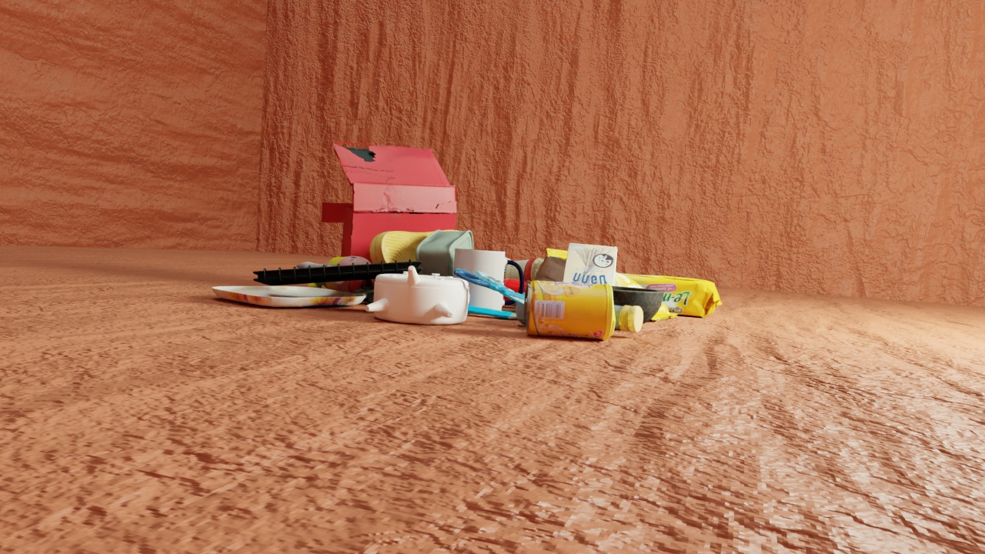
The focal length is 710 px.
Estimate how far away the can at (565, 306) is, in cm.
85.0
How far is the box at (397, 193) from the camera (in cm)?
132.7
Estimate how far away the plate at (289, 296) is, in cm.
106.2
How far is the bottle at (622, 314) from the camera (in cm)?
93.2
